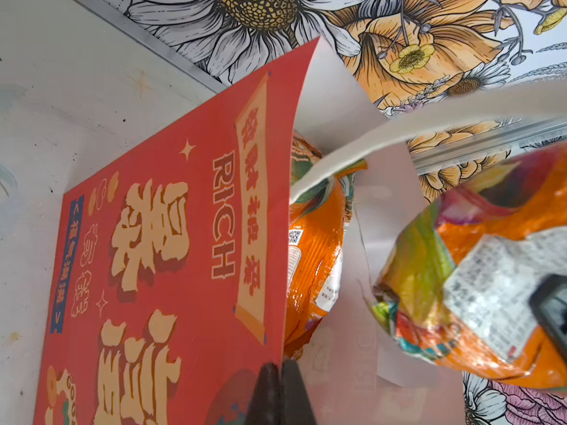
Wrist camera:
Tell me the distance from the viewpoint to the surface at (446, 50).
The surface at (446, 50) sits about 48.4 centimetres away.
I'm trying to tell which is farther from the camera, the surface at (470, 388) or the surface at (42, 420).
Farther: the surface at (470, 388)
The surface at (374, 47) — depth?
About 47.0 centimetres from the camera.
